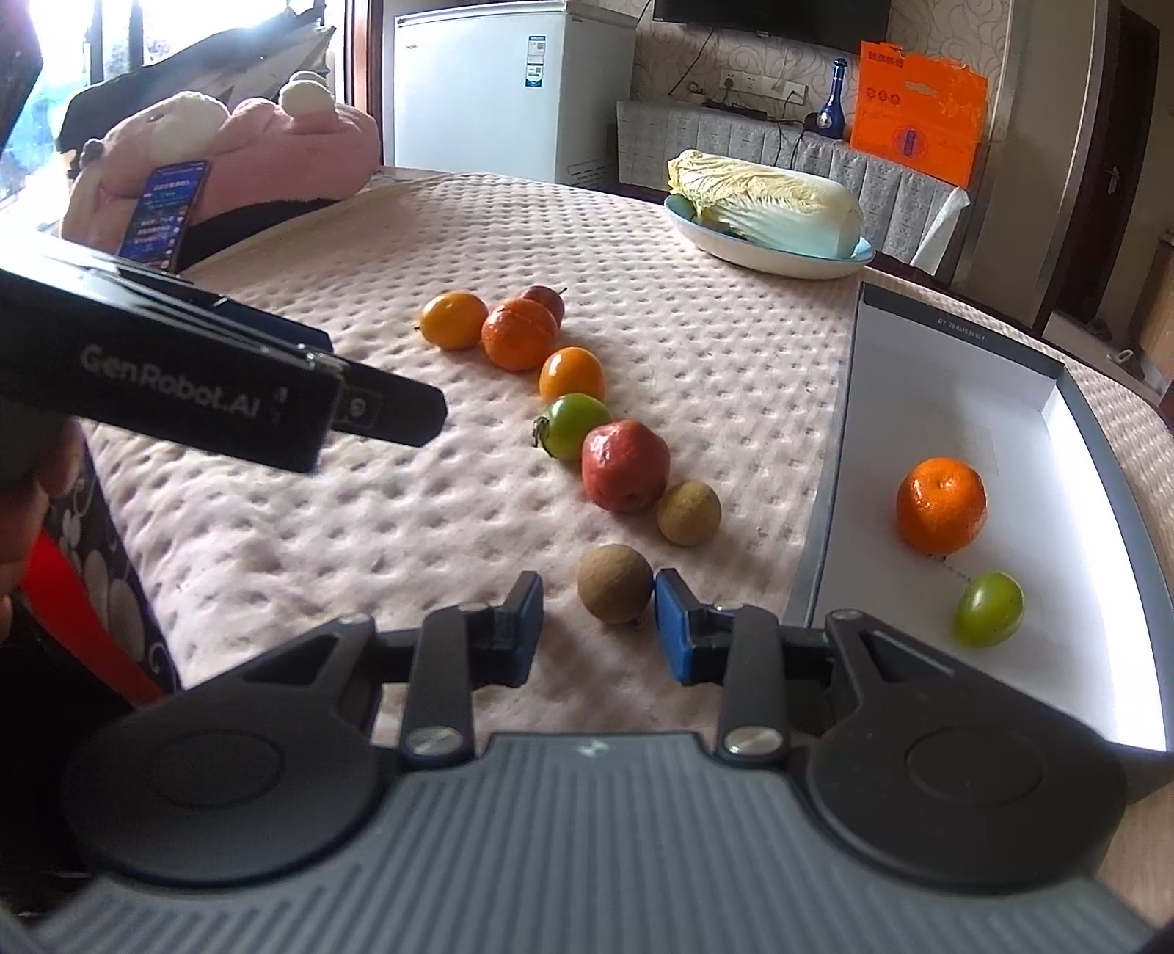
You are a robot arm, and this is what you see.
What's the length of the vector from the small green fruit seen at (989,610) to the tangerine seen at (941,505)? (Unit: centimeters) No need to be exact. roughly 5 centimeters
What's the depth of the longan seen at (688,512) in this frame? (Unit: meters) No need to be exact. roughly 0.19 meters
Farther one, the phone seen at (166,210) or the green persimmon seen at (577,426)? the phone
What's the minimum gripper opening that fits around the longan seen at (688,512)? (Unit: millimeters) roughly 24 millimeters
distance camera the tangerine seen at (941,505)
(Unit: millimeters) roughly 175 millimeters
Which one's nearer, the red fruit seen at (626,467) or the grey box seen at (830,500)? the grey box
